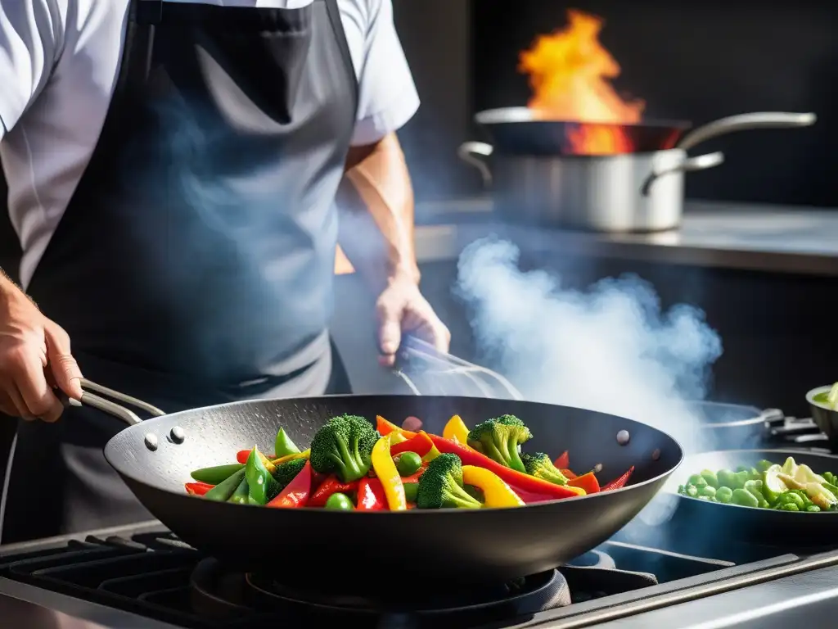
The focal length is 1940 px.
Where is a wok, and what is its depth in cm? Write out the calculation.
Pixel: (382, 532)
Opposite edges: (123, 478), (646, 503)
Size in the image = √((646 − 123)² + (503 − 478)²) = 524 px
Physical size ≈ 32.4 cm
Depth = focal length × physical size ÷ size in the image = 1940 × 32.4 ÷ 524 = 120.0 cm
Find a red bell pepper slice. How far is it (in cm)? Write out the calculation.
Pixel: (502, 469)
Opposite edges: (430, 436), (574, 496)
Size in the image = √((574 − 430)² + (496 − 436)²) = 156 px
Physical size ≈ 10.3 cm
Depth = focal length × physical size ÷ size in the image = 1940 × 10.3 ÷ 156 = 128.1 cm
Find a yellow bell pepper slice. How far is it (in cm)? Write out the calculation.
Pixel: (389, 475)
Opposite edges: (378, 441), (399, 510)
Size in the image = √((399 − 378)² + (510 − 441)²) = 72 px
Physical size ≈ 4.7 cm
Depth = focal length × physical size ÷ size in the image = 1940 × 4.7 ÷ 72 = 126.6 cm
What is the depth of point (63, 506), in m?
1.855
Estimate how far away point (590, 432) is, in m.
1.433
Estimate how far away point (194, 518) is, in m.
1.193
